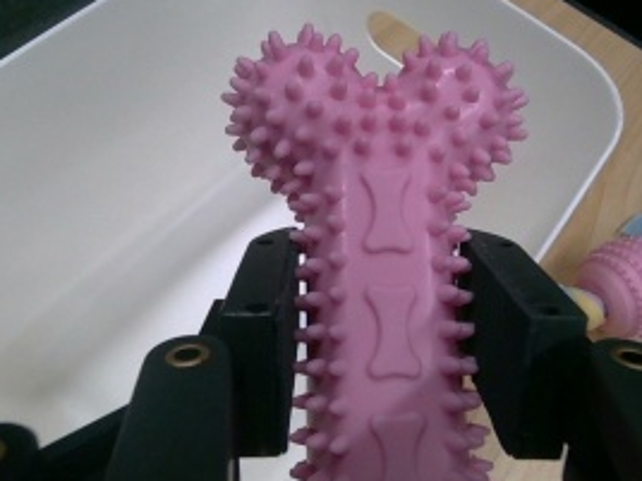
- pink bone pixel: <394, 288>
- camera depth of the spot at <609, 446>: 6.2 cm
